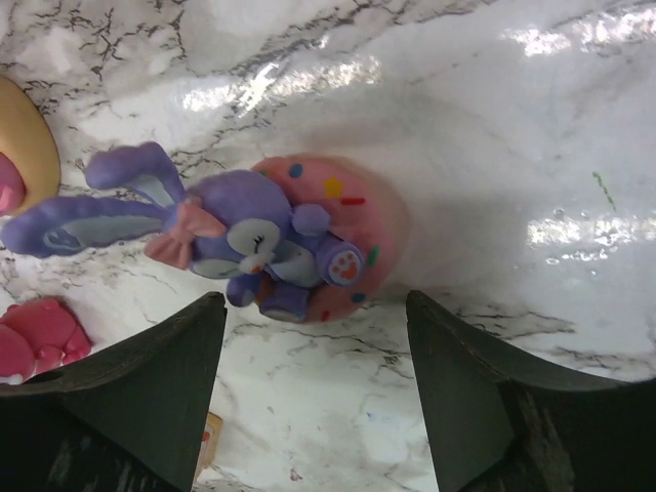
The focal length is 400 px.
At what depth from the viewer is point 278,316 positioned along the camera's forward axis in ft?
0.468

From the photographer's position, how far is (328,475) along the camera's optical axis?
0.201 metres

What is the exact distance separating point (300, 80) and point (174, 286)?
0.109 metres

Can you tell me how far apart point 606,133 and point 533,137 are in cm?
1.9

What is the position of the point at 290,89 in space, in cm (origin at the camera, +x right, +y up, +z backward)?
(-1.4, 5.4, -13.7)

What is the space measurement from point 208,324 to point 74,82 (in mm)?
118

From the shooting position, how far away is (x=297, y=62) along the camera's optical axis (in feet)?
0.438

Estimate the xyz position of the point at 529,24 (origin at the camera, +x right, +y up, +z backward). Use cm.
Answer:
(5.5, 6.3, -11.1)

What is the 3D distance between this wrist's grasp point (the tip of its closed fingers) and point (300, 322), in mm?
10

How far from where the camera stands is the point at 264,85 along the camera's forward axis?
140 millimetres

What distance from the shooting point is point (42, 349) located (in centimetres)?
19.4

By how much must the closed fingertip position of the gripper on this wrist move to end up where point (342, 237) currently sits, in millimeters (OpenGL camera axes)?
(10, 23, 20)

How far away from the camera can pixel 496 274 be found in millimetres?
139

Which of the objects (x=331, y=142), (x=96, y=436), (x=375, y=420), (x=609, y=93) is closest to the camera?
(x=96, y=436)

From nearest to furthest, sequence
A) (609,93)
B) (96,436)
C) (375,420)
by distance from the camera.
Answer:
(96,436)
(609,93)
(375,420)

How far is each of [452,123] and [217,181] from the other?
74 millimetres

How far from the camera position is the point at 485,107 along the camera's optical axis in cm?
12.2

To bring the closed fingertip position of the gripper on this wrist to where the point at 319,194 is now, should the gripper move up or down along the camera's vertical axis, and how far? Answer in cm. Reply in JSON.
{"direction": "up", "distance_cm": 3.7}

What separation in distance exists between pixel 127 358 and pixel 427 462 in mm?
146

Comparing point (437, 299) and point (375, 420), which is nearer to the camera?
point (437, 299)

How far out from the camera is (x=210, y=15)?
13.6 cm

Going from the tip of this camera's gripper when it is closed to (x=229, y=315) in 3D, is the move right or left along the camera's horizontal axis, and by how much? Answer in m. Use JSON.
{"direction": "left", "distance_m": 0.040}

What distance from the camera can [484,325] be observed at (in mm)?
147

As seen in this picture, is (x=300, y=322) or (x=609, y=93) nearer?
(x=609, y=93)

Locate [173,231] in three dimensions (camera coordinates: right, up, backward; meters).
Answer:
(-0.041, 0.004, -0.106)

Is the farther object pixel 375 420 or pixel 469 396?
pixel 375 420

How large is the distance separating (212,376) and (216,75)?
105mm
